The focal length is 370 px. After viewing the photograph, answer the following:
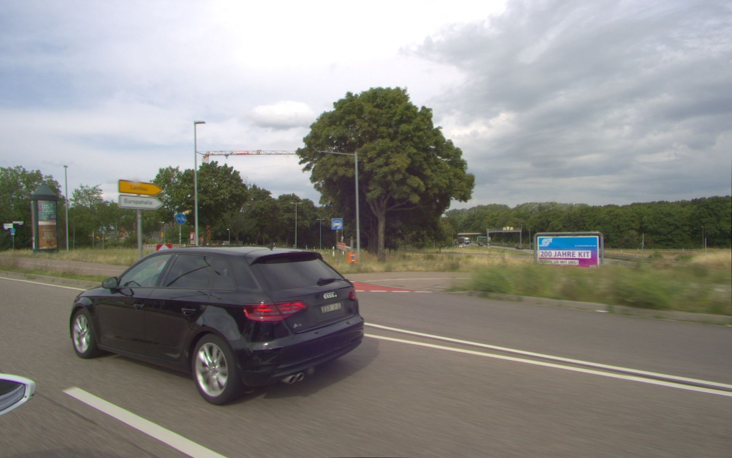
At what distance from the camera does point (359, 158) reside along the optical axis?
78.1 ft

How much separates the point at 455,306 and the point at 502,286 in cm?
214

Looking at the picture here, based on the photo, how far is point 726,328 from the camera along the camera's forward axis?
6607mm

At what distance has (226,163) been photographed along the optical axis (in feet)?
199

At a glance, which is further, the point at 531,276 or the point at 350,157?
the point at 350,157

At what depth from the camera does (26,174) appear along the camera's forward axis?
48.3 m

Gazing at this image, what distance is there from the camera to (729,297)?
23.8 feet

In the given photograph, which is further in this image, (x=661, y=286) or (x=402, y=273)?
(x=402, y=273)

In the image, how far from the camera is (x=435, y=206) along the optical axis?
36.0 metres

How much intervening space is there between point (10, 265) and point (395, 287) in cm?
1791

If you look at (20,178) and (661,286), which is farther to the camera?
(20,178)

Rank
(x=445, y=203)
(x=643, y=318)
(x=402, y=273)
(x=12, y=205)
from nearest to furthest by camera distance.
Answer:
(x=643, y=318) → (x=402, y=273) → (x=445, y=203) → (x=12, y=205)

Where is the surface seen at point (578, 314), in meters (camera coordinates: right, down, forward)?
(4.55, 1.62, 8.03)

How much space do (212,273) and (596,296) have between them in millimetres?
8694

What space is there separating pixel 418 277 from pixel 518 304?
21.5 ft

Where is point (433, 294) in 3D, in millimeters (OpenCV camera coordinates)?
(1996, 1665, 11210)

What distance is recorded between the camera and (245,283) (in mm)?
3431

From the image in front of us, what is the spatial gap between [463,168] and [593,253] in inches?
1319

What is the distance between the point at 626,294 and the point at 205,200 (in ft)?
190

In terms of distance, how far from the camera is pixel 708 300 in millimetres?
7497

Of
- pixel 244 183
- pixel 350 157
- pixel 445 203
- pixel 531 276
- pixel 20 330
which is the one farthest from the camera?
pixel 244 183

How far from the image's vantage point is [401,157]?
22.8 m

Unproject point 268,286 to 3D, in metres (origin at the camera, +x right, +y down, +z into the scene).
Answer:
(-0.91, 0.45, 3.50)
